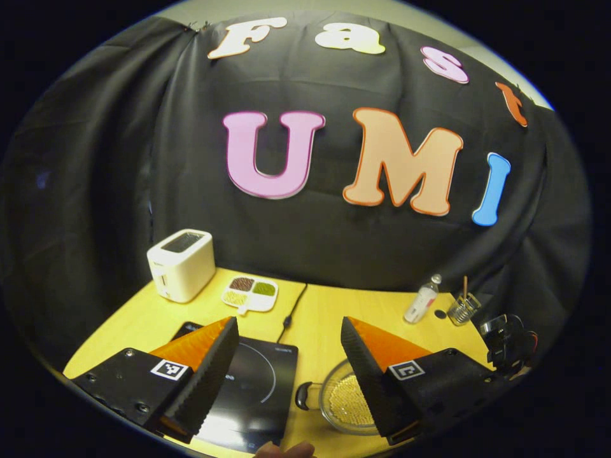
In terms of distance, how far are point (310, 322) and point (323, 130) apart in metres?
0.589

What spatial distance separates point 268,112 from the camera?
0.488 metres

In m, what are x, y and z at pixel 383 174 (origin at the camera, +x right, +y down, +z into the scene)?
(0.213, -0.166, 0.506)

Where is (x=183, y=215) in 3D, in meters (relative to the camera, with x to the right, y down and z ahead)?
(-0.439, -0.056, 0.641)

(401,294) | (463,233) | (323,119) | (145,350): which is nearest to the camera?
(145,350)

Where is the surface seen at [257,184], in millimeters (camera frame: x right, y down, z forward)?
(-138, -147, 568)

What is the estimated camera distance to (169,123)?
0.519m

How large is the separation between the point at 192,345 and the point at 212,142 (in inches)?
24.96

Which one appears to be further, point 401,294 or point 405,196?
point 401,294

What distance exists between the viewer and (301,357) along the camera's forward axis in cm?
37.8

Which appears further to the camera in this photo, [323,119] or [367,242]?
[367,242]

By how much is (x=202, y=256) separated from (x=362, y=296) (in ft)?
1.750

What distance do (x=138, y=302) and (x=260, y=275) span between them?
0.439 metres

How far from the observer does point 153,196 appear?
1.987 feet

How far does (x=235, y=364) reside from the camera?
29.4 centimetres

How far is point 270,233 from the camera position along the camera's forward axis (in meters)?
0.621

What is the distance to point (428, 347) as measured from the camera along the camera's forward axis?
1.305 feet

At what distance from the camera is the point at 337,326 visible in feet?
1.613

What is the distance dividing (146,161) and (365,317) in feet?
3.177

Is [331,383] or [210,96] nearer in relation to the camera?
[331,383]

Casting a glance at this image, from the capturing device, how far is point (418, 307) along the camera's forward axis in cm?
48.2

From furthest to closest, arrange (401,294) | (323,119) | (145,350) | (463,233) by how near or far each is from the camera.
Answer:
(401,294)
(463,233)
(323,119)
(145,350)

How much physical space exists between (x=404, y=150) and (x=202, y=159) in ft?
1.995
